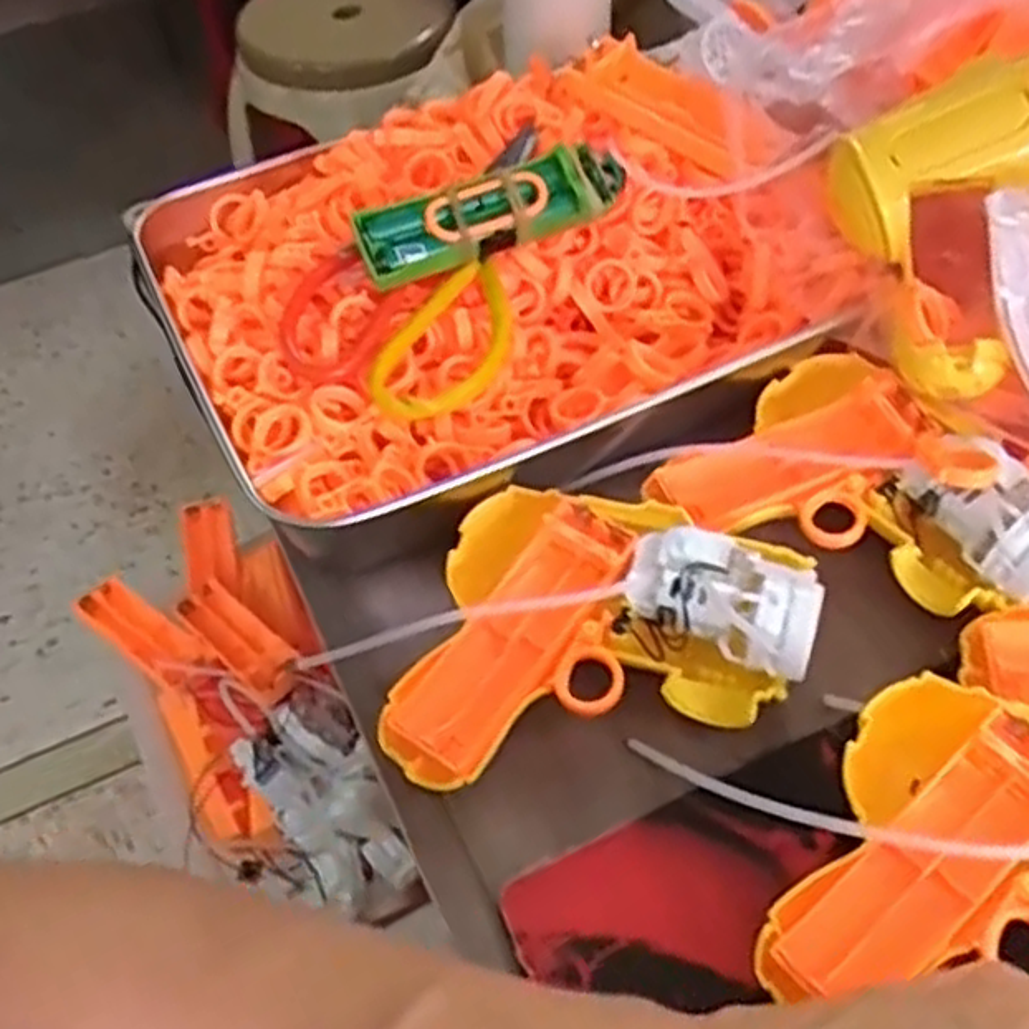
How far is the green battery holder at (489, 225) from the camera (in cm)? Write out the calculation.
Opposite edges: (360, 257), (623, 169)
Actual size ≈ 12.0 cm
Apparent size = sqrt((623 - 360)^2 + (257 - 169)^2) = 277 px
Focal length ≈ 1030 px
Depth = focal length * actual size / apparent size = 1030 * 12.0 / 277 = 44.6 cm
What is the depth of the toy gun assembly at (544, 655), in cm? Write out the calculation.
Opposite edges: (390, 692), (788, 689)
Actual size ≈ 14.2 cm
Apparent size = sqrt((788 - 390)^2 + (692 - 689)^2) = 398 px
Depth = focal length * actual size / apparent size = 1030 * 14.2 / 398 = 36.7 cm
